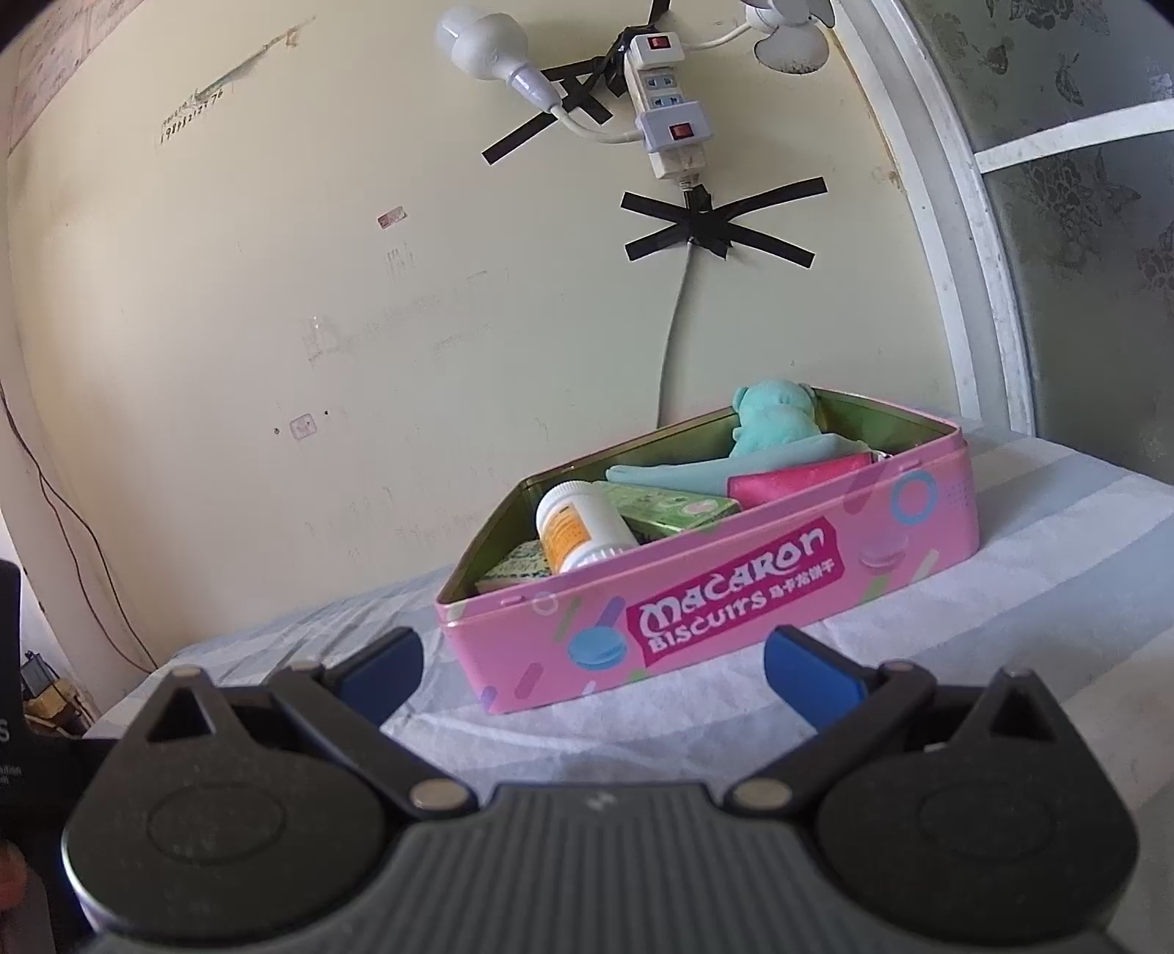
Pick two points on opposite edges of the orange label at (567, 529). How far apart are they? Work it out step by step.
Real span ≈ 2.9 cm
Edges: (545, 553), (580, 516)
Span in the image = √((580 − 545)² + (553 − 516)²) = 51 px
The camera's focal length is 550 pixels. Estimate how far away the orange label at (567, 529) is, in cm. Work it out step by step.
Distance from the camera = focal length × real span ÷ span in the image = 550 × 2.9 ÷ 51 = 31.3 cm
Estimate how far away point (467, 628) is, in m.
0.268
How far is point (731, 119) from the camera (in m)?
0.468
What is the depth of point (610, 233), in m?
0.511
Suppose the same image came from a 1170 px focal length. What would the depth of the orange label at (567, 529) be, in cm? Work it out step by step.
Distance from the camera = focal length × real span ÷ span in the image = 1170 × 2.9 ÷ 51 = 66.5 cm
